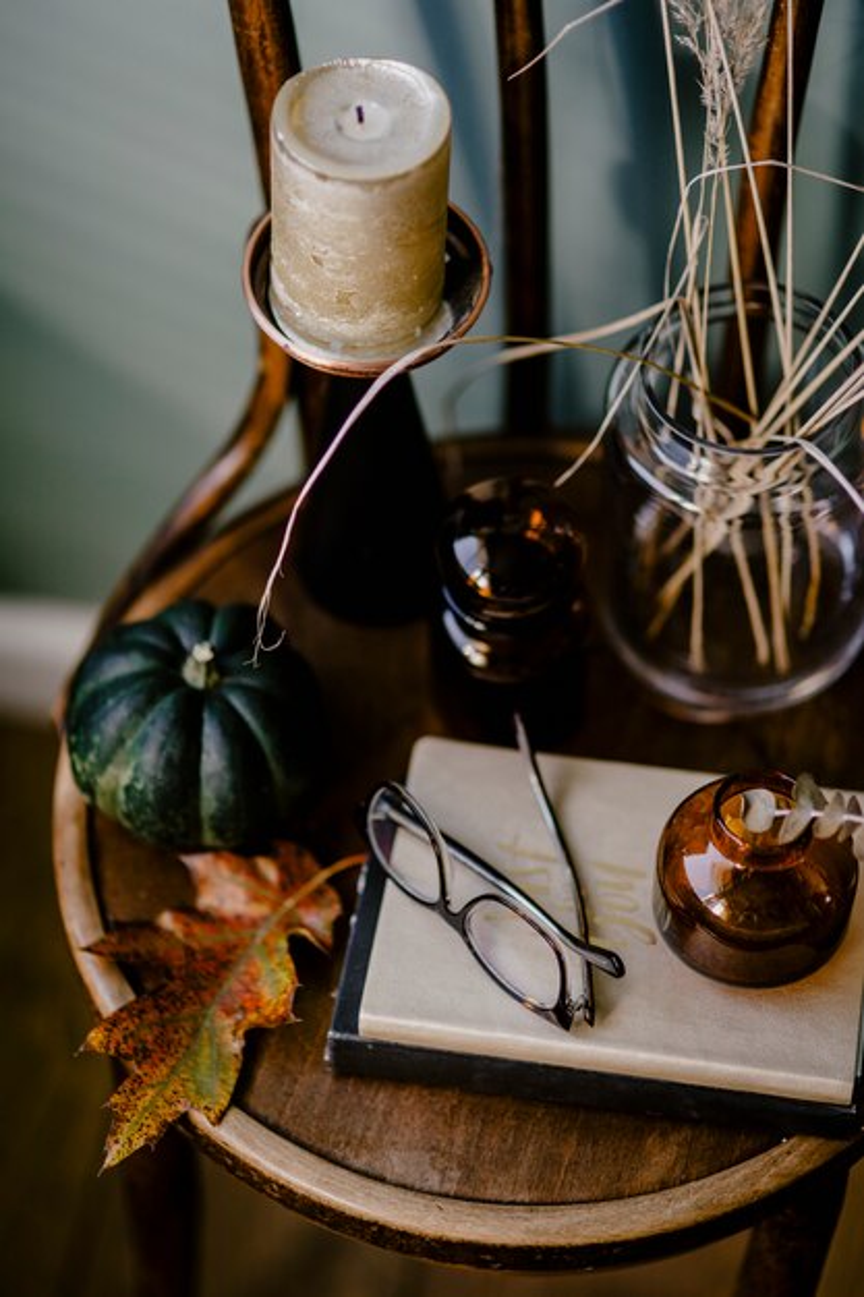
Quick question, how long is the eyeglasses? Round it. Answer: 5 inches
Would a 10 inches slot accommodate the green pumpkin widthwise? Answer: yep
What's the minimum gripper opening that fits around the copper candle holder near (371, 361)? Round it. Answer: 4 inches
